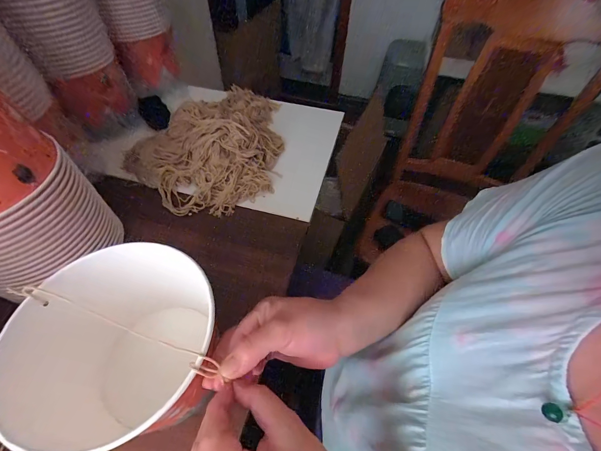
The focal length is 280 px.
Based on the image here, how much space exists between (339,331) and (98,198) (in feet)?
1.239

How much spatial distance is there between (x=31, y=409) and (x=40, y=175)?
21.7 cm

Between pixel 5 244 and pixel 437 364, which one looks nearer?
pixel 437 364

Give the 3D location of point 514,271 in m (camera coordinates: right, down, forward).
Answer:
(0.170, 0.037, 0.222)

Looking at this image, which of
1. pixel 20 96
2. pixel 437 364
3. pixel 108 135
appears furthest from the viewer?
pixel 108 135

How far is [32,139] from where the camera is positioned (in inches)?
11.44

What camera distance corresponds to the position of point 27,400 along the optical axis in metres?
0.230

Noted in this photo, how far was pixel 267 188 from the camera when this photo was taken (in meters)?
0.495

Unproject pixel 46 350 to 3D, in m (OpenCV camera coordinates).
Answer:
(-0.229, 0.113, 0.253)

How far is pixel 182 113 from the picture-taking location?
1.655 feet

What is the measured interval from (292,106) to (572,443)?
2.336 feet

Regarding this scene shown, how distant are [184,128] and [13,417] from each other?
16.92 inches

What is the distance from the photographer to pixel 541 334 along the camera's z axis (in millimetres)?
190

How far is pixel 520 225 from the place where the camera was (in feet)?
0.788

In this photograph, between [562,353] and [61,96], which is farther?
[61,96]

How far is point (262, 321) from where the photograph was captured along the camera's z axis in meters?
0.249

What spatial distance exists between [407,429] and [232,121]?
495mm

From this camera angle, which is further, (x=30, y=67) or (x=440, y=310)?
(x=30, y=67)

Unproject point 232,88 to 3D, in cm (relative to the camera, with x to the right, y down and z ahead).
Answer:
(-16.8, -33.5, 68.7)

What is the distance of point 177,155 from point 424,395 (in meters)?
0.494

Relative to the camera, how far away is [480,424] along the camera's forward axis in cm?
19.8

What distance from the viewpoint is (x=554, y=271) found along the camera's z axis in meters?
0.199

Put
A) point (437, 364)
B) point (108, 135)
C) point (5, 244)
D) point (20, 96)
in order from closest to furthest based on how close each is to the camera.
point (437, 364) < point (5, 244) < point (20, 96) < point (108, 135)
